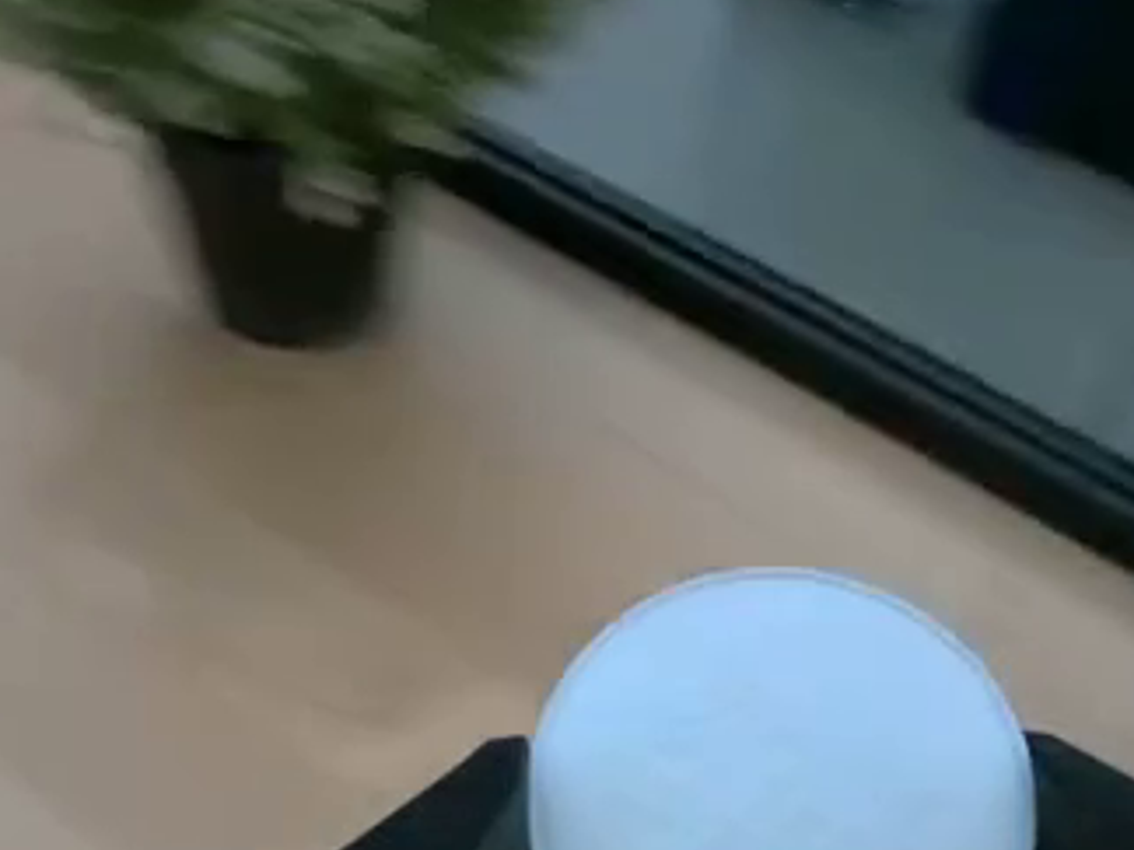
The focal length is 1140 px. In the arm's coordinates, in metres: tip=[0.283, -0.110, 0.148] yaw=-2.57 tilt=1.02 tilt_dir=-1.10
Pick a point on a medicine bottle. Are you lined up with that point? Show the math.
Medicine bottle: pixel (778, 823)
Spot straight below the gripper: (760, 781)
Offset right in the picture ≈ -0.001 m
Offset up in the picture ≈ -0.009 m
Picture right, in the arm's axes = (cos(yaw), sin(yaw)) = (cos(-2.57), sin(-2.57)) = (-0.841, -0.541)
Picture up, in the arm's axes = (-sin(yaw), cos(yaw)) = (0.541, -0.841)
Move = offset right * picture right + offset up * picture up = -0.001 * (-0.841, -0.541) + (-0.009) * (0.541, -0.841) = (-0.004, 0.008) m
New position = tip + move = (0.283, -0.110) + (-0.004, 0.008) = (0.279, -0.102) m
Distance to move = sqrt((-0.004)^2 + 0.008^2) = 0.009 m
Lined up (within 0.02 m)? 0.009 < 0.02, so yes
